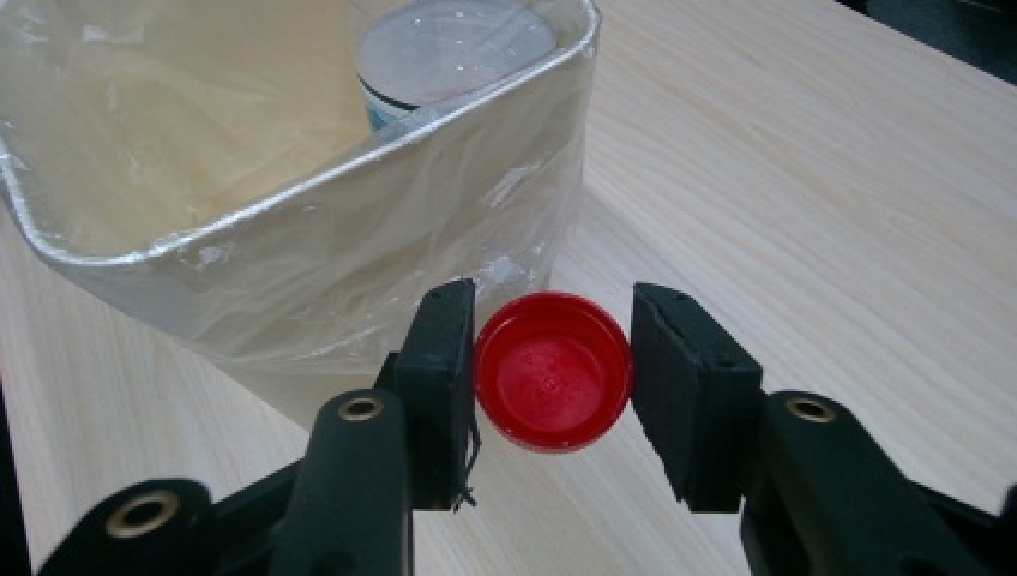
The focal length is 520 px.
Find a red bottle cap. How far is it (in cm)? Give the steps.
Position in the image: (552, 387)
Endpoints: (554, 294), (554, 452)
Apparent size = 452 − 294 = 158 px
Physical size ≈ 2.9 cm
Depth = focal length × physical size ÷ apparent size = 520 × 2.9 ÷ 158 = 9.5 cm
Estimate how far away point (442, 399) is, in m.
0.07
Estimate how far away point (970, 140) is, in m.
0.32
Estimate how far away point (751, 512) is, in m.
0.07
